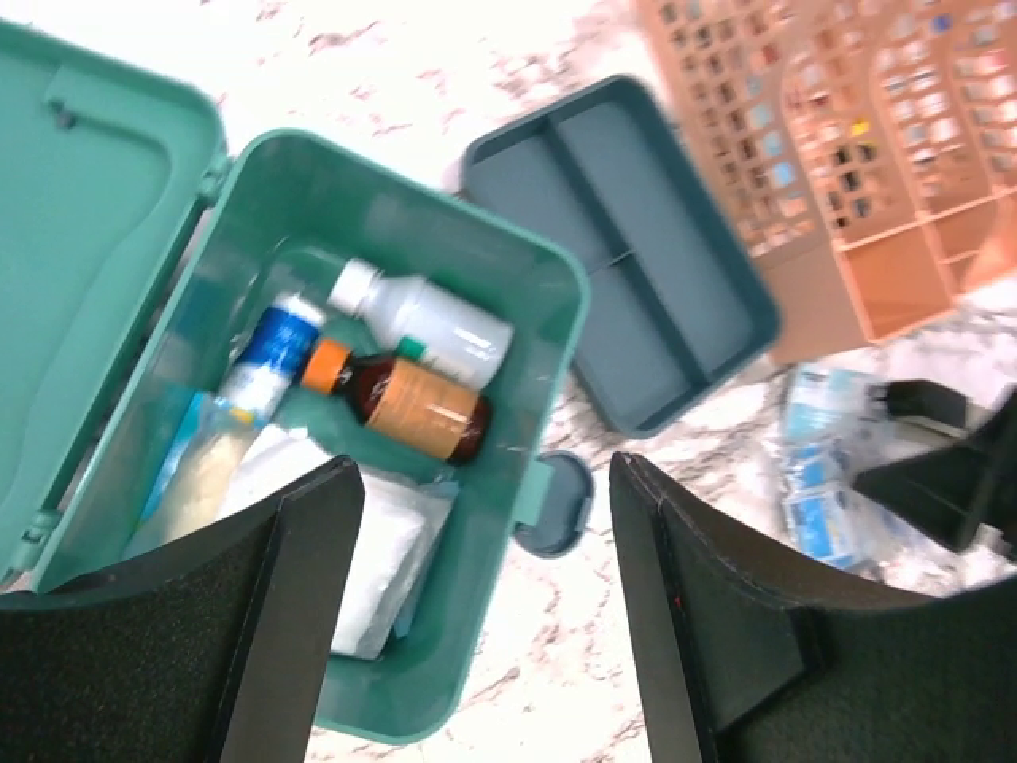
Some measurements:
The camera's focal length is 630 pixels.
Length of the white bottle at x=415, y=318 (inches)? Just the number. 3.9
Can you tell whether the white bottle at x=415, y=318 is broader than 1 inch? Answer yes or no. yes
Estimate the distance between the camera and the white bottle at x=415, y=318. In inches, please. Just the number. 13.3
